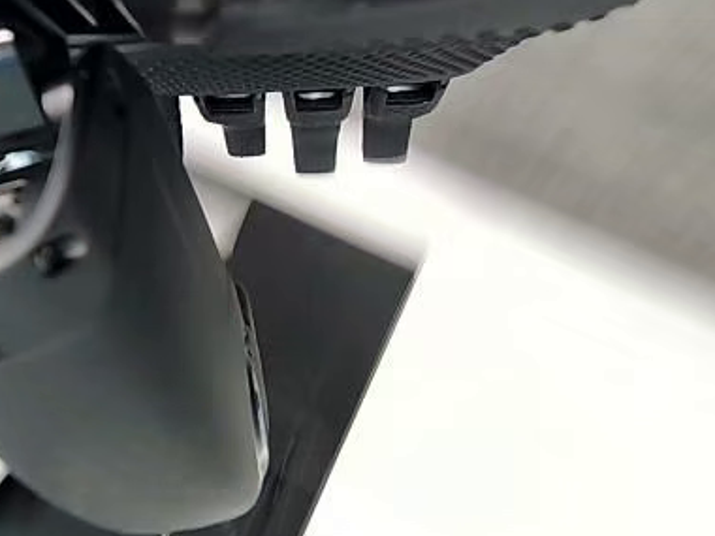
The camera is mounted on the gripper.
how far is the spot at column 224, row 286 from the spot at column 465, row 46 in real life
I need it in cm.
4.6
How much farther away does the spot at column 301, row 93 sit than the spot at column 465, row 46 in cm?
3.2
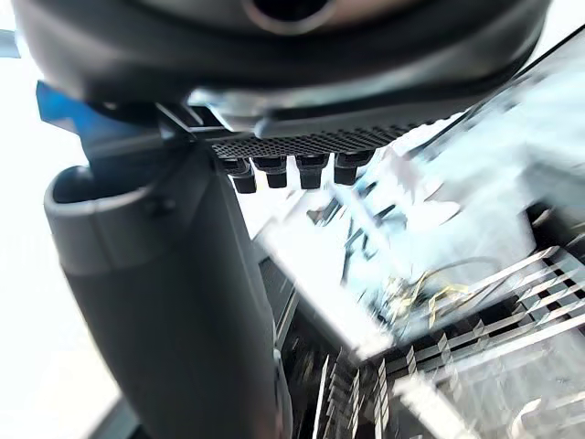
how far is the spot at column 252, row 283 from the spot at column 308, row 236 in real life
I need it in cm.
47.5
